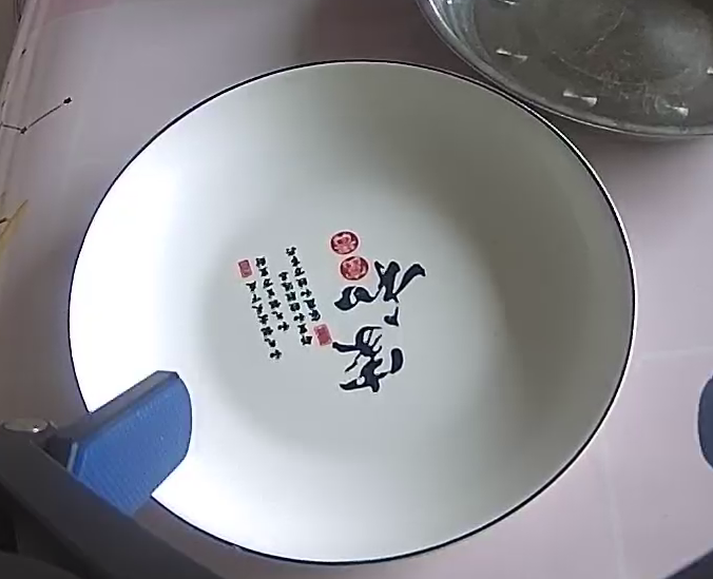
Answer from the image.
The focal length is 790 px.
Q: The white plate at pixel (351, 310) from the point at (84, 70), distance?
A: 18.6 centimetres.
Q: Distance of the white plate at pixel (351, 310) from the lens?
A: 27.4 centimetres.
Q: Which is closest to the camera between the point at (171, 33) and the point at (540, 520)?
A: The point at (540, 520).
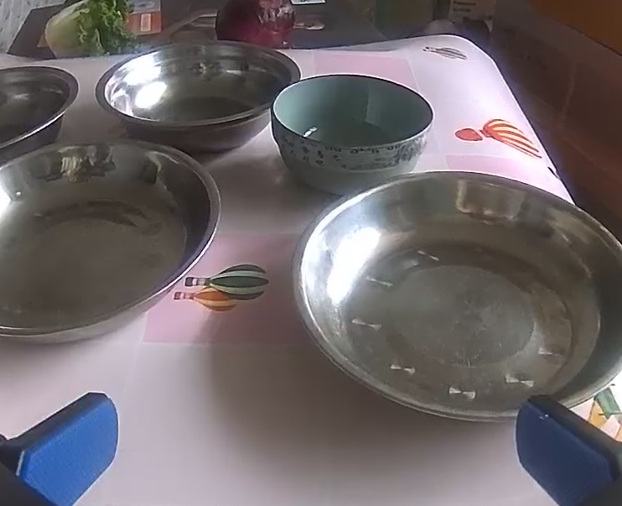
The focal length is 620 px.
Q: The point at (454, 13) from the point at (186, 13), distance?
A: 102.4 centimetres.
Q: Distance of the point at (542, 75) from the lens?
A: 112.0 centimetres.
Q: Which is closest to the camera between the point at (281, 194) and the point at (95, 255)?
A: The point at (95, 255).
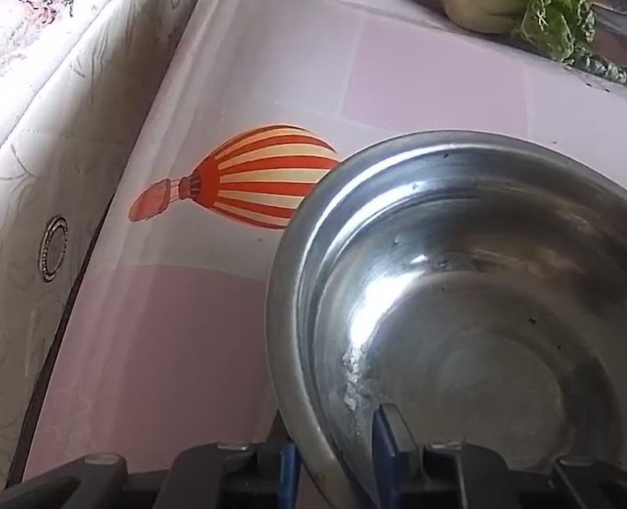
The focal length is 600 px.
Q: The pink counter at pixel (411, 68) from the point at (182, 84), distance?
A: 12.8 centimetres.
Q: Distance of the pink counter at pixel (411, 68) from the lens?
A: 32.5 centimetres.
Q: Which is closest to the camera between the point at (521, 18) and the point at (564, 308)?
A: The point at (564, 308).
